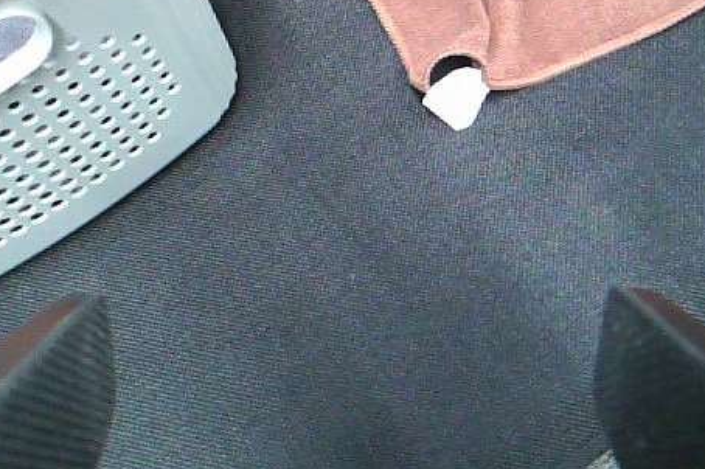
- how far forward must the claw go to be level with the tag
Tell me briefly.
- Approx. 10.0 inches.
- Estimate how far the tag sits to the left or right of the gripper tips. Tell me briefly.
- That's 2.1 inches right.
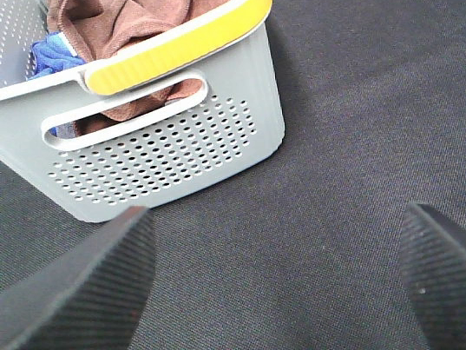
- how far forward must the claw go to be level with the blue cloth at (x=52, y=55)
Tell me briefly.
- Approx. 14.6 inches.
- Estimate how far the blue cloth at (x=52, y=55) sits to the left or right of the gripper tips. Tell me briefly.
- That's 9.4 inches left.
